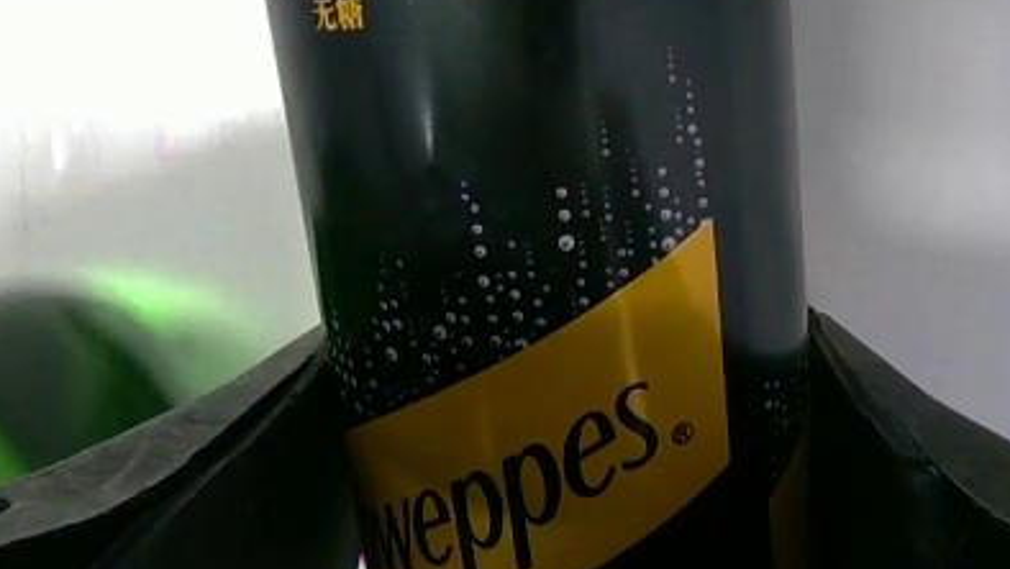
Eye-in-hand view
(1) the yellow label seen at column 521, row 478, width
(Unit: mm)
Solution: 23 millimetres
